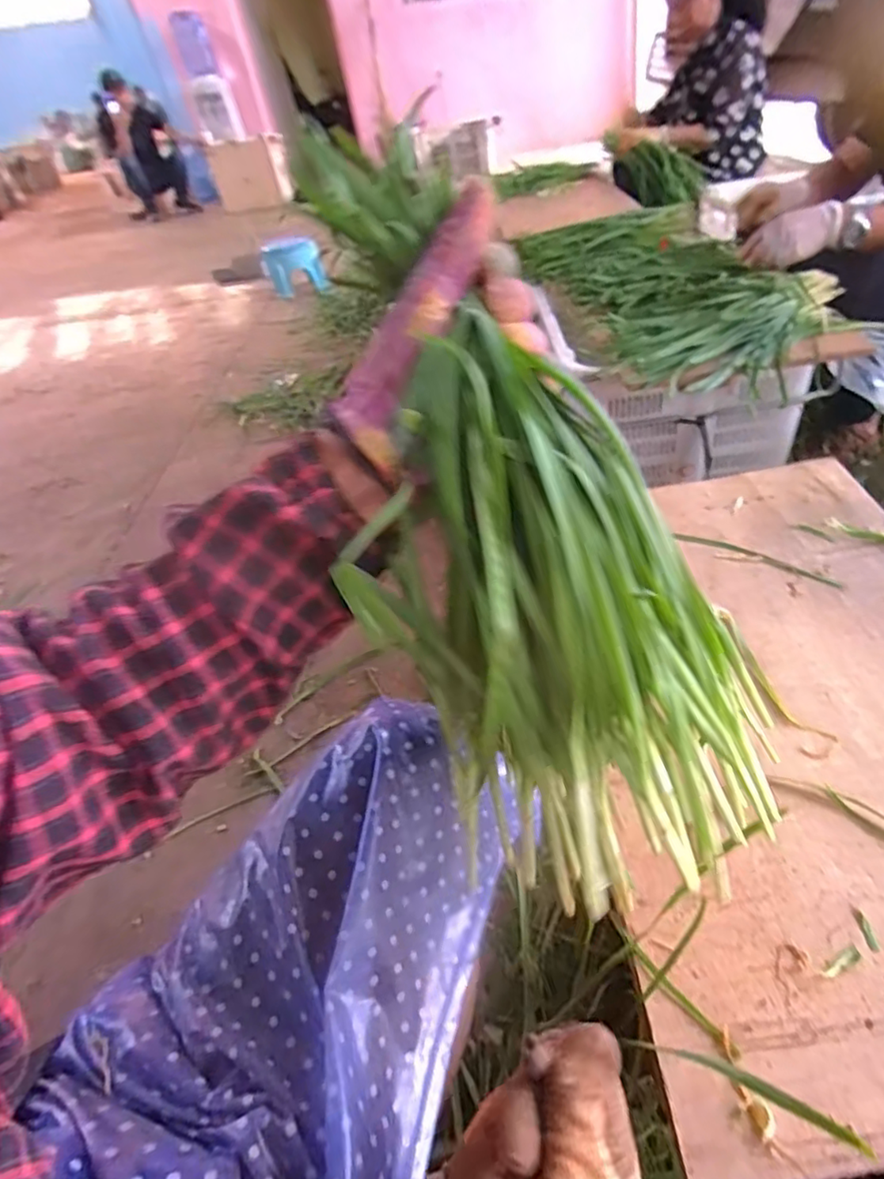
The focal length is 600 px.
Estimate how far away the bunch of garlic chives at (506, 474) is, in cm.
28.3
